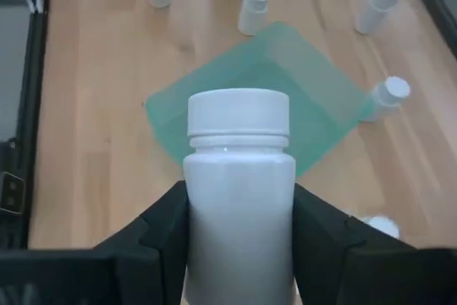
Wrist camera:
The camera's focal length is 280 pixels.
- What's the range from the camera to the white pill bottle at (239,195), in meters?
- 0.081 meters
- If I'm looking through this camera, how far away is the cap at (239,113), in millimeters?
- 84 millimeters
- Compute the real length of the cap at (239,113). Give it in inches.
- 1.3 inches
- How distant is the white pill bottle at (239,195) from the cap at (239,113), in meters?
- 0.024 meters
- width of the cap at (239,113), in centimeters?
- 1.4 centimeters
